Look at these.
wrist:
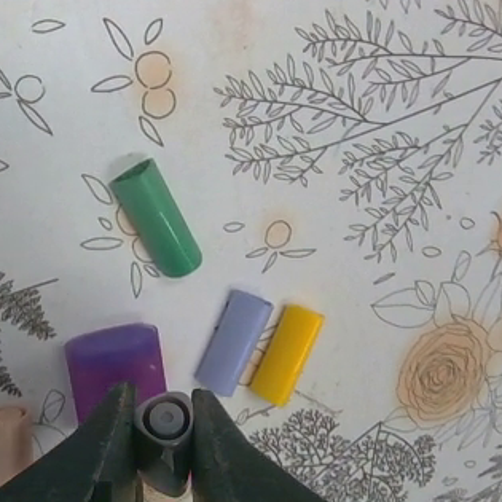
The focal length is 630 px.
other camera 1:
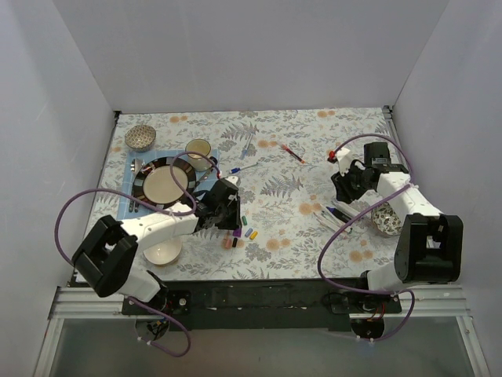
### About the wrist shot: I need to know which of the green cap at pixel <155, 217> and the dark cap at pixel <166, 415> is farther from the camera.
The green cap, it's more distant.

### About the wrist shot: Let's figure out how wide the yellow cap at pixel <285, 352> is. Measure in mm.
It's about 12 mm across.

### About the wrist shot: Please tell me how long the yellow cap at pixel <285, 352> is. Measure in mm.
Best guess, 30 mm.

